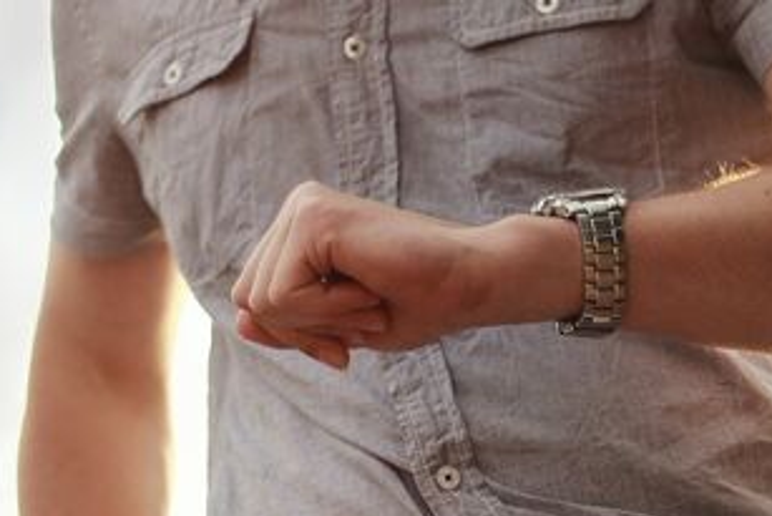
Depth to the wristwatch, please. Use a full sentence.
From the look of it, the wristwatch is 1.27m from the camera.
